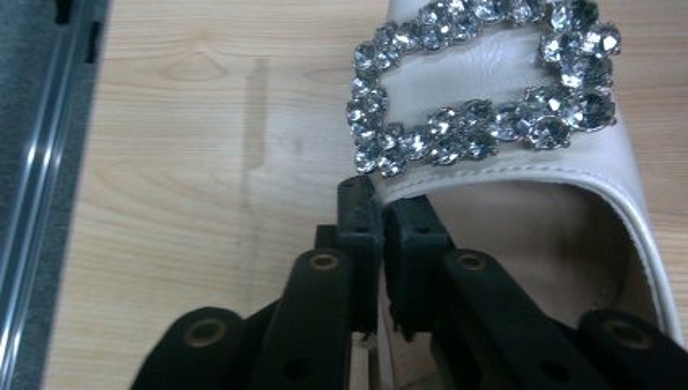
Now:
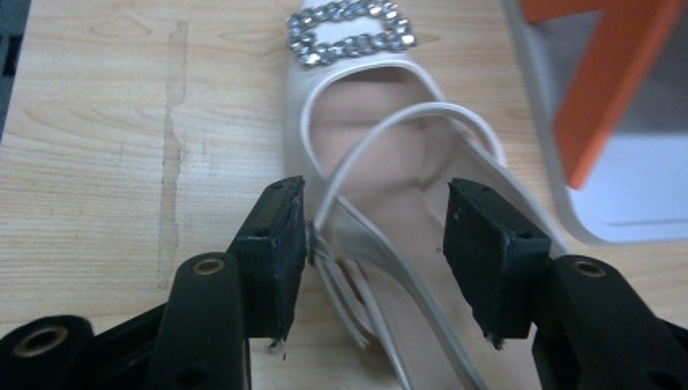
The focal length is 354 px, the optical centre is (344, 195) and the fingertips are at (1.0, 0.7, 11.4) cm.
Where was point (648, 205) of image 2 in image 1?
out of view
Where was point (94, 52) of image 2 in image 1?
[166, 100]
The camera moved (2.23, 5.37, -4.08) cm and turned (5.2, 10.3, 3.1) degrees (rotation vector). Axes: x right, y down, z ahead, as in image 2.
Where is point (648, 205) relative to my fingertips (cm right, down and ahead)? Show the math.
Match in image 1: out of view, so can't triangulate
Estimated depth: about 19.3 cm
Right of the camera: about 16.8 cm
Down from the camera: about 0.6 cm
From the fingertips = (right, down, depth) - fingertips = (16.8, 0.6, 19.3) - (1.0, 0.7, 11.4) = (15.8, -0.1, 7.9) cm
Between the fingers? no
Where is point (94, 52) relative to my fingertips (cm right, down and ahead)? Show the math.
Match in image 1: (166, 100)
Lens distortion: small
With the camera's turn undone = (166, 100) rotated by (-5.2, -10.3, -3.1) degrees = (77, 137)
Disparity in y = 137 - 52 = 85 px
Pixels from centre = 137 - 195 = -58 px
Depth = (focal length * move down - pixels from centre * move ahead) / disparity = (354 * 5.37 - (-58) * (-4.08)) / 85 = (1900.98 - 236.64) / 85 = 1664.34 / 85 = 19.6 cm
Right of the camera: about -14.0 cm
Down from the camera: about -8.0 cm
From the fingertips = (right, down, depth) - fingertips = (-14.0, -8.0, 19.6) - (1.0, 0.7, 11.4) = (-15.0, -8.7, 8.2) cm
Between the fingers? no
